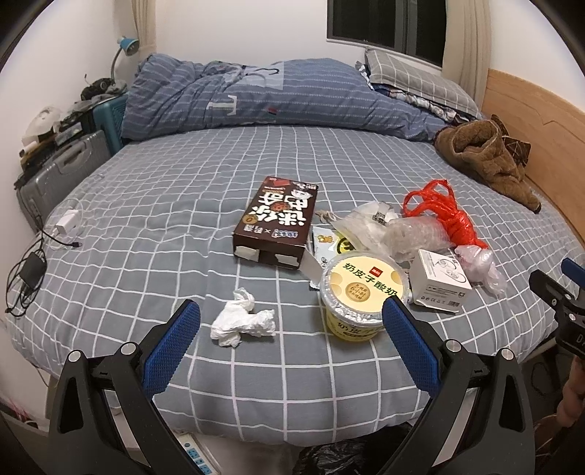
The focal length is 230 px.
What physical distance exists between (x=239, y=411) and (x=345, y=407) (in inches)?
4.08

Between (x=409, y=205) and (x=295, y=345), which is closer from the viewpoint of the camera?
(x=295, y=345)

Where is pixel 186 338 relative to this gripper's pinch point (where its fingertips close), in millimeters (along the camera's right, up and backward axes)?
(-49, -11, 40)

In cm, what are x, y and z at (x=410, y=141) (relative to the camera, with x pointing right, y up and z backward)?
(53.0, 44.1, -82.6)

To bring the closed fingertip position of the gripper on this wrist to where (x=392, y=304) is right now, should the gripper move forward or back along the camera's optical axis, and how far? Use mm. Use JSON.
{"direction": "back", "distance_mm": 31}

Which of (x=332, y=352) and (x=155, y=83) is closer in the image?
(x=332, y=352)

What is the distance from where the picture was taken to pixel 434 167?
2.010 ft

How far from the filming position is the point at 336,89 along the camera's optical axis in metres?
0.738

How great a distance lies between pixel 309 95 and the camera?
74.0cm

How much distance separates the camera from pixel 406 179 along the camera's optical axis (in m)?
0.519

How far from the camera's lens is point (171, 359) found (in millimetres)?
75

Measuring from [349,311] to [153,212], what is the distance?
394 mm

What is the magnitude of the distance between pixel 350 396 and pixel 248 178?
1.466ft

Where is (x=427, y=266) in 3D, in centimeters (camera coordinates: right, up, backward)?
(16.6, -3.2, -23.5)

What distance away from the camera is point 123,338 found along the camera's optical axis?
196mm

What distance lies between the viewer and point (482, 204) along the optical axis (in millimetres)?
445

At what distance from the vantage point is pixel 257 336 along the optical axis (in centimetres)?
20.9

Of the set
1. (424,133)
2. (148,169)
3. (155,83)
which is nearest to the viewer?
(148,169)

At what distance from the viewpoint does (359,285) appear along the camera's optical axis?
19.8 centimetres

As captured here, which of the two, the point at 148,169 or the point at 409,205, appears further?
the point at 148,169

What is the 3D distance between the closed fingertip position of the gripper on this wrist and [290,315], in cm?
11.8

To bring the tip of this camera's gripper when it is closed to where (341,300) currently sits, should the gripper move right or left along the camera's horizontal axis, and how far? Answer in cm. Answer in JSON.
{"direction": "right", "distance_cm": 4.4}

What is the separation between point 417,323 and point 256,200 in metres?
0.275

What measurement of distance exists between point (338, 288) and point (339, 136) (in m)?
0.740

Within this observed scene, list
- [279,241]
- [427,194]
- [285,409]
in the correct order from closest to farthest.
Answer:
1. [285,409]
2. [279,241]
3. [427,194]

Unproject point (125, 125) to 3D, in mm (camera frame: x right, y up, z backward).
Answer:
(-698, 487, -667)

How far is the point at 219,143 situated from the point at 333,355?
2.384 feet
